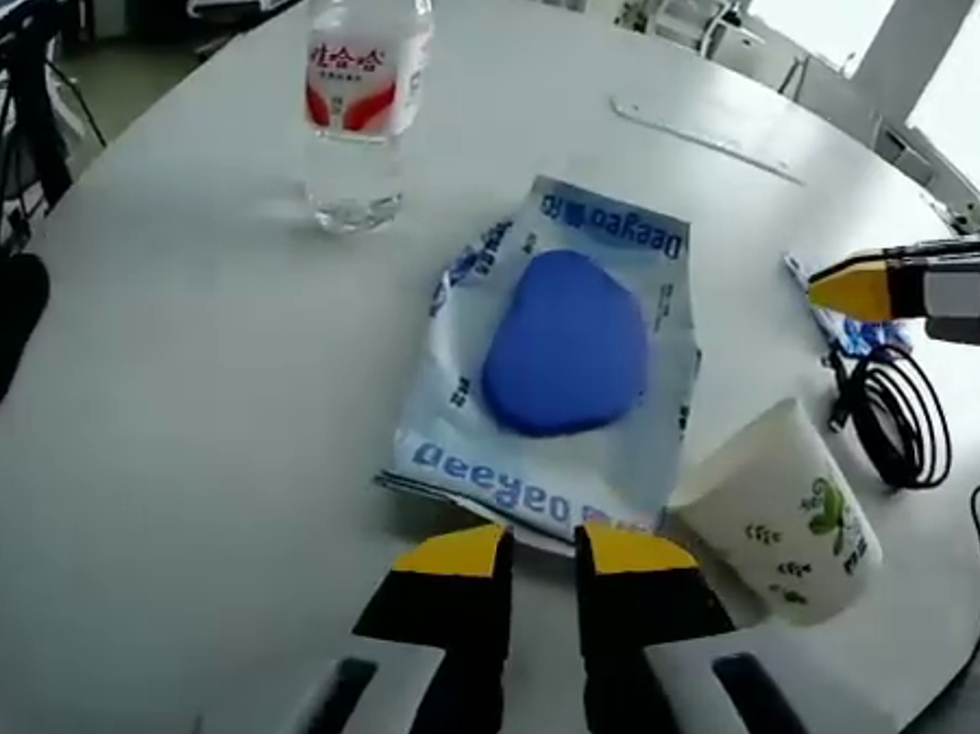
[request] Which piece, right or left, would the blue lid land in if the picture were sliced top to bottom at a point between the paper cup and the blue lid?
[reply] left
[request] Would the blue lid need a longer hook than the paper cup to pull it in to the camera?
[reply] yes
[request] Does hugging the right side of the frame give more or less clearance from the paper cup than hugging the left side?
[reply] less
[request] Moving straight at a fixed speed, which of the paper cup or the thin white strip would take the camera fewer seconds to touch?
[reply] the paper cup
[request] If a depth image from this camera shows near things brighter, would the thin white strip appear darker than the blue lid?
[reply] yes
